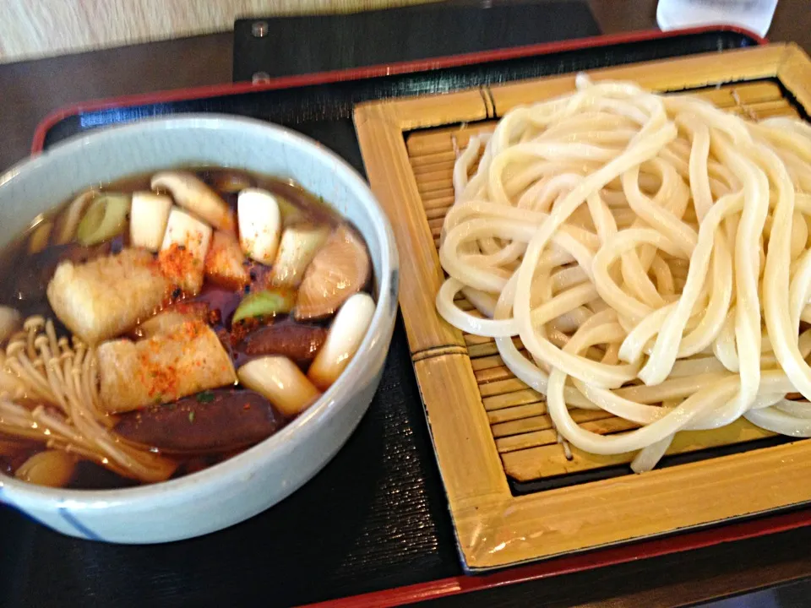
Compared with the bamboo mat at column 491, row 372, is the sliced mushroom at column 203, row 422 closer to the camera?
Yes.
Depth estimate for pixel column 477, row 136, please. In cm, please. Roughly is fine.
44
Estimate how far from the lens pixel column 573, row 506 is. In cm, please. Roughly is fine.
32
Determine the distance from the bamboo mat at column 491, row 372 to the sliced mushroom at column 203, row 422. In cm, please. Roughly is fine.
13
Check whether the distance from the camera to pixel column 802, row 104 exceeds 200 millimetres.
Yes.
